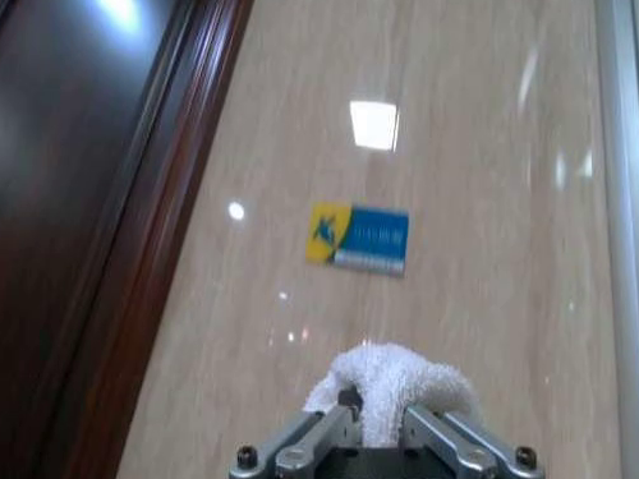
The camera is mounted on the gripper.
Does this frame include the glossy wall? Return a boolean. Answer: true
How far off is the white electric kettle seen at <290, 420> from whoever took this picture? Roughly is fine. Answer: I can't find the white electric kettle in this picture.
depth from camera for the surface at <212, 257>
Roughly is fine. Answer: about 55 centimetres
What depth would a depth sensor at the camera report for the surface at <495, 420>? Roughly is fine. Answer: about 42 centimetres
